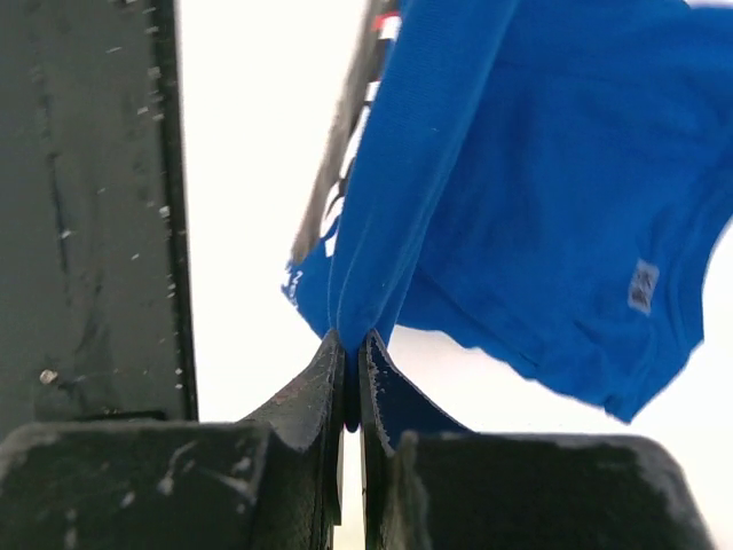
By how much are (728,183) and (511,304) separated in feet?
0.555

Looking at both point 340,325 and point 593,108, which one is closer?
point 340,325

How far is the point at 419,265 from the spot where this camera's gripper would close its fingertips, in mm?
150

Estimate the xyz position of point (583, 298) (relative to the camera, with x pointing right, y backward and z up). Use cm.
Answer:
(14.8, -30.4, -1.3)

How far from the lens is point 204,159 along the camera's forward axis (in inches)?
10.45

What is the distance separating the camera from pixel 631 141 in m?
0.288

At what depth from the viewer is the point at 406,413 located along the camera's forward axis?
0.082 metres

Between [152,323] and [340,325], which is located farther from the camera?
[152,323]

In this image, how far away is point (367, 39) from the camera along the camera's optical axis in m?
0.262

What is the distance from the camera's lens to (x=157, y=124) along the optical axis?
0.258m

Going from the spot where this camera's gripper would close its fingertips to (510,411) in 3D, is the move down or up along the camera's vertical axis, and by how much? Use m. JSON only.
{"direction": "down", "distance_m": 0.075}

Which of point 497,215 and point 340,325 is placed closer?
point 340,325

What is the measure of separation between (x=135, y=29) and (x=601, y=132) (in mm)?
285

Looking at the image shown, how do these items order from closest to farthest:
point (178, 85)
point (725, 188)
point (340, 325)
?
1. point (340, 325)
2. point (178, 85)
3. point (725, 188)

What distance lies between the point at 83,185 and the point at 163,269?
6.5 centimetres

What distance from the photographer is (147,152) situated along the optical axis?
0.854 ft

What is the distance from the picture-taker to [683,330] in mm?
317

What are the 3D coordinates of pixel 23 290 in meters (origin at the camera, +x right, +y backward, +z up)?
(-0.205, -0.265, -0.007)

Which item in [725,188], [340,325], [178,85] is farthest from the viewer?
[725,188]

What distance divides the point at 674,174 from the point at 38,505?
36.1cm

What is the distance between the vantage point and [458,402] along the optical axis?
1.029ft

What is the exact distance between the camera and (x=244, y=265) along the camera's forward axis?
280 millimetres

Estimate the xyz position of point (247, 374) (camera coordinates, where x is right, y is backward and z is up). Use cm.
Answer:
(-7.8, -29.3, -6.2)

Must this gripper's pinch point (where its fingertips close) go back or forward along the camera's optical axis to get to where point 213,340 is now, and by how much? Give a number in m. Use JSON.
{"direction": "forward", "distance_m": 0.138}

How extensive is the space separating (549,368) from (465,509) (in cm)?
30.7

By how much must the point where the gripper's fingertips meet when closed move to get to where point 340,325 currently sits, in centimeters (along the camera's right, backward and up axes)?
(-0.4, 0.6, 0.5)

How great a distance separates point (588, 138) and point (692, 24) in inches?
3.36
